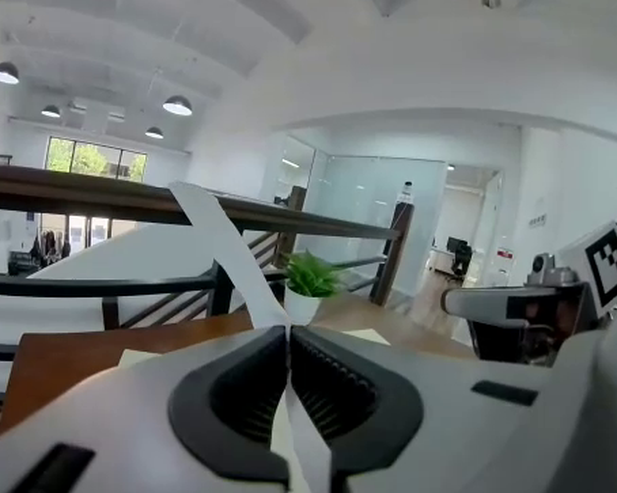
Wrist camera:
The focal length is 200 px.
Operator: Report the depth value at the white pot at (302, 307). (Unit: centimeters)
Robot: 51.2 cm
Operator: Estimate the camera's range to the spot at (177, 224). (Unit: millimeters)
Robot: 391 mm
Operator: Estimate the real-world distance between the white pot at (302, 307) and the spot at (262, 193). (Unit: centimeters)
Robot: 312.7 cm
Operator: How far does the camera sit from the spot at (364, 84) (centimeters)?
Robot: 187.4 cm
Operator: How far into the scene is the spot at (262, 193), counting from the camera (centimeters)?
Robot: 335.6 cm
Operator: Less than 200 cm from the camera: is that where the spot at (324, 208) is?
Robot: nope
